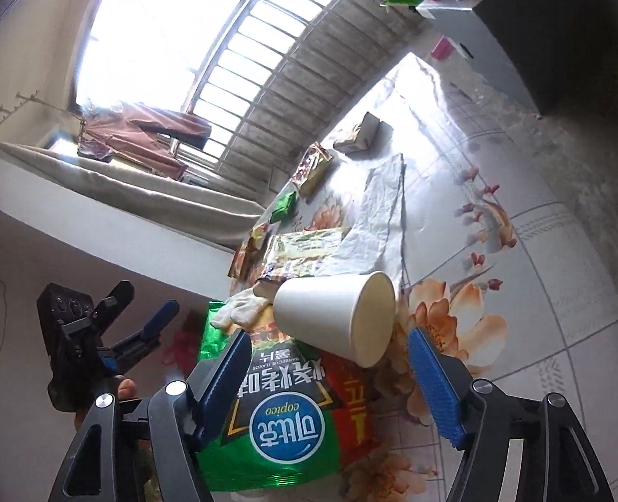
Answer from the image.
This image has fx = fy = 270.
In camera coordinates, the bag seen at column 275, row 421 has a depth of 17.3 cm.
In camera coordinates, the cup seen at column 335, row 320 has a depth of 18.4 cm.
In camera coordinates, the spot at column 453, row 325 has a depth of 17.6 cm.
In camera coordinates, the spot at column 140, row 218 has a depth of 110.3 cm.
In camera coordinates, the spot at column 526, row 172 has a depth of 16.8 cm.
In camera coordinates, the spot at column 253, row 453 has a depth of 15.6 cm.
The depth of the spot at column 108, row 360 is 20.4 cm.
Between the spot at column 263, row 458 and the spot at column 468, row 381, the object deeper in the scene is the spot at column 263, row 458.
